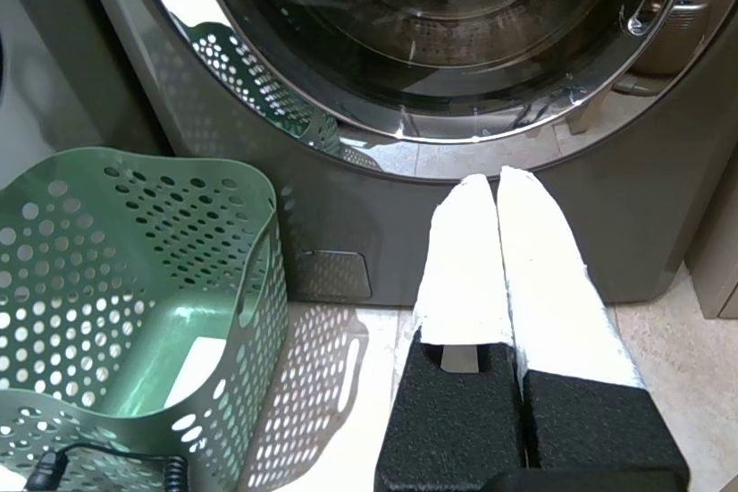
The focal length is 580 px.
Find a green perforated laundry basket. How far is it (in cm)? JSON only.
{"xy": [117, 275], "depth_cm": 79.1}
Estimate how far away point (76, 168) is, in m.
0.693
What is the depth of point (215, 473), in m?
0.647
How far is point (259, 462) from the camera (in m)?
0.737
